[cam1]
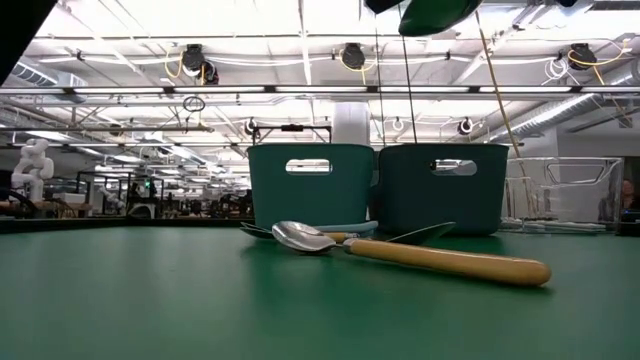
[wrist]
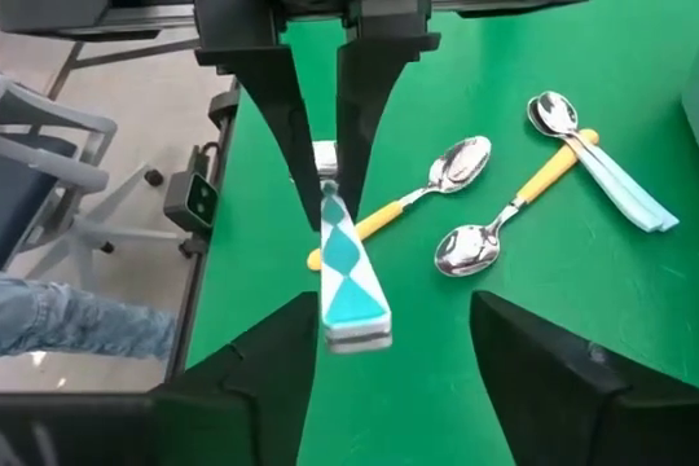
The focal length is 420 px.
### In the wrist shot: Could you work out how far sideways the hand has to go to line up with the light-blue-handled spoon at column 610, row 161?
Right: 0.199 meters

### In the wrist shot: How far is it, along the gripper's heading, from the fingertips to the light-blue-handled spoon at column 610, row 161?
0.247 meters

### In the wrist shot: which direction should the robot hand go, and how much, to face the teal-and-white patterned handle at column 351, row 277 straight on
Left: 0.011 meters, up: 0.009 meters

